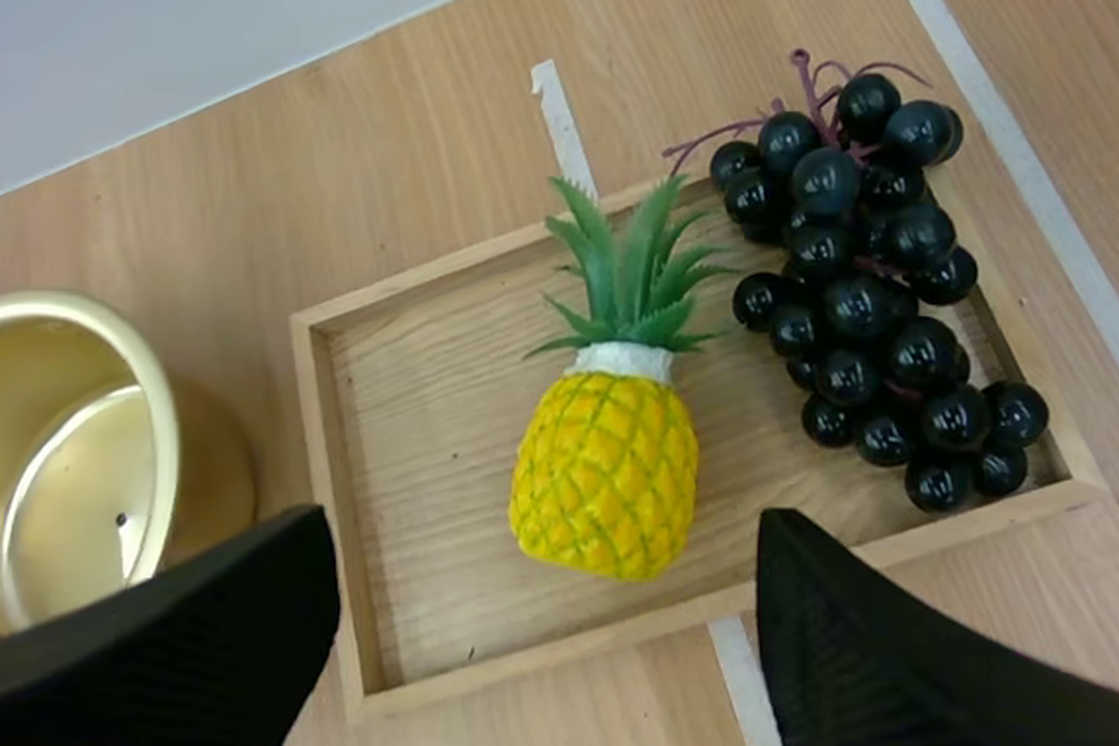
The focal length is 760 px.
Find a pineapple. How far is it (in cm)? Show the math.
Location: (606, 473)
Edges: (592, 571), (642, 201)
Size in pixels = sqrt((642 - 592)**2 + (571 - 201)**2) = 373 px
Actual size ~ 11.9 cm
Depth = focal length * actual size / size in pixels = 760 * 11.9 / 373 = 24.2 cm
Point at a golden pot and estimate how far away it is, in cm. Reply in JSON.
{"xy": [124, 465], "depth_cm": 33.3}
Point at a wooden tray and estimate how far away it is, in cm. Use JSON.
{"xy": [418, 391], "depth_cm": 30.8}
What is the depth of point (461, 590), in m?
0.280
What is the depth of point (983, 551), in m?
0.254
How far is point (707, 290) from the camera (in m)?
0.294
